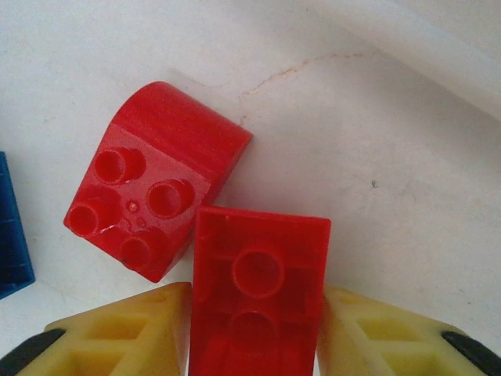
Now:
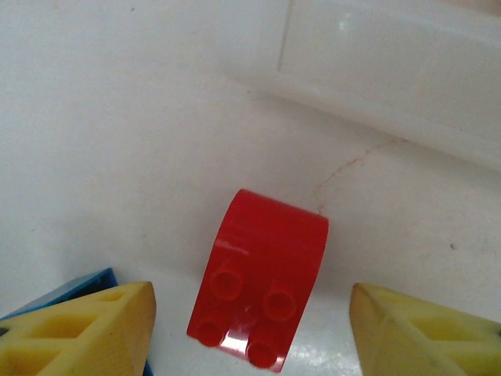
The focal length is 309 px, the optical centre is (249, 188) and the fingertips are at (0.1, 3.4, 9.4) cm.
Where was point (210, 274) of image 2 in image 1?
[96, 155]
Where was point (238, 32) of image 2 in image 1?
out of view
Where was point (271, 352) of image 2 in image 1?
[147, 252]
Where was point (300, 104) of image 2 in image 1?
out of view
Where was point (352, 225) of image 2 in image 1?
[274, 143]
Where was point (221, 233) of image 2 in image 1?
[118, 117]
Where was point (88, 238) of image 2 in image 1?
out of view
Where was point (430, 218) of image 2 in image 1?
[356, 149]
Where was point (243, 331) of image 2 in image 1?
[121, 225]
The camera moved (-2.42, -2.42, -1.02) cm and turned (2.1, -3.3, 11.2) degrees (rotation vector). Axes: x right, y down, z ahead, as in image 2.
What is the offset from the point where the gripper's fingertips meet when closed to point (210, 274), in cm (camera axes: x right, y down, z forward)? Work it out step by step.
Match in image 1: (96, 155)
Lens distortion: small
Corrected for the turn = (96, 155) rotated by (-2.1, 3.3, -11.2) degrees = (115, 195)
Disparity in x = 115 − 210 = -95 px
Pixels from centre = 115 − 249 = -134 px
Depth = (focal length × move right − pixels from centre × move ahead) ÷ disparity = (309 × (-2.42) − (-134) × (-1.02)) ÷ (-95) = (-747.78 − 136.68) ÷ (-95) = -884.46 ÷ (-95) = 9.3 cm
Right of the camera = (x − centre x) × depth ÷ focal length = (210 − 249) × 9.3 ÷ 309 = -1.2 cm
Down from the camera = (y − centre y) × depth ÷ focal length = (274 − 188) × 9.3 ÷ 309 = 2.6 cm
From the fingertips = (right, down, depth) − fingertips = (-1.2, 2.6, 9.3) − (0.1, 3.4, 9.4) = (-1.3, -0.8, -0.1) cm
Would closing now pinch that exact spot? yes
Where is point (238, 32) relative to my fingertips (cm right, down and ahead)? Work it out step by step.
Match in image 1: out of view, so can't triangulate
Depth ≈ 10.2 cm
Right of the camera = (x − centre x) × depth ÷ focal length = (238 − 249) × 10.2 ÷ 309 = -0.4 cm
Down from the camera = (y − centre y) × depth ÷ focal length = (32 − 188) × 10.2 ÷ 309 = -5.1 cm
From the fingertips = (right, down, depth) − fingertips = (-0.4, -5.1, 10.2) − (0.1, 3.4, 9.4) = (-0.5, -8.5, 0.8) cm
Would closing now pinch that exact spot? no
